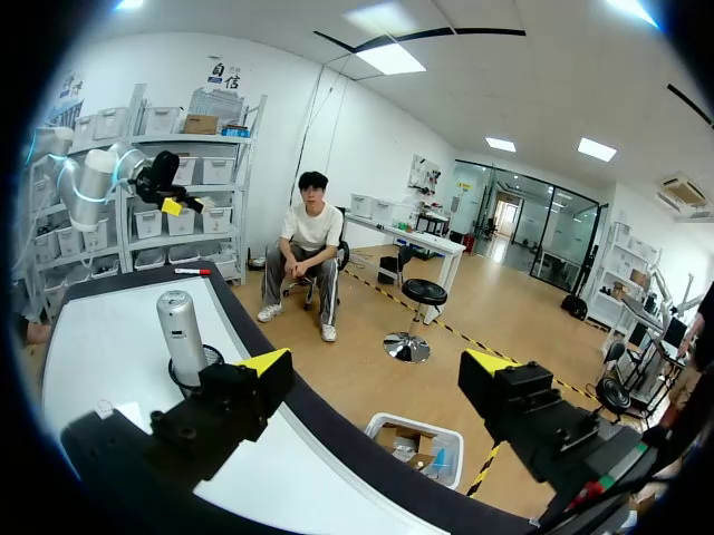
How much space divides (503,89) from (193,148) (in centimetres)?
339.6

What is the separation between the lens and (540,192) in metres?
4.575

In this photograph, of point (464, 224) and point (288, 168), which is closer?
point (288, 168)

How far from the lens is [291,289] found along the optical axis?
2325mm

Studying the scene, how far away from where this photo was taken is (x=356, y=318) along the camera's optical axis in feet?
6.757

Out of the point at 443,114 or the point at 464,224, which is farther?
the point at 464,224

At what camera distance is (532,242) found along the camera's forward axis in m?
4.885

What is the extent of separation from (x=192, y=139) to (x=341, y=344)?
6.488 ft

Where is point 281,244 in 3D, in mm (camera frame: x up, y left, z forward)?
(170, 642, 1585)

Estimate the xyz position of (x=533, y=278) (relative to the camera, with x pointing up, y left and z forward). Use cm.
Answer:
(-24.0, -402.4, 483.7)

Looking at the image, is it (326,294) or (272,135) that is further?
(272,135)

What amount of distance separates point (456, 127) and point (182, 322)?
4.971 meters

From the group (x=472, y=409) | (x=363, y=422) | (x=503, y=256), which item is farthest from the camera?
(x=503, y=256)

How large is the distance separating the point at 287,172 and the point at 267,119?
69.4 centimetres

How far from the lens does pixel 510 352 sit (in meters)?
1.854

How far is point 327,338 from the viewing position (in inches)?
64.94

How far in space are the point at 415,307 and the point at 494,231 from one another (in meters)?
4.107

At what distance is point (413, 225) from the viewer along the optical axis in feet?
7.696

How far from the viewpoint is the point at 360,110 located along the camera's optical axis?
286.3 cm

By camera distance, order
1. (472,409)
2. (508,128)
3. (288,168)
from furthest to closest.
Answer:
(508,128), (288,168), (472,409)

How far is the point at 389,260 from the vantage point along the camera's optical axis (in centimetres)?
286.3

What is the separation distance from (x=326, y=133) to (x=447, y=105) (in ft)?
6.581

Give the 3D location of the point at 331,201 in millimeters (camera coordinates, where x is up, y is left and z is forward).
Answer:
(934, 553, 3141)
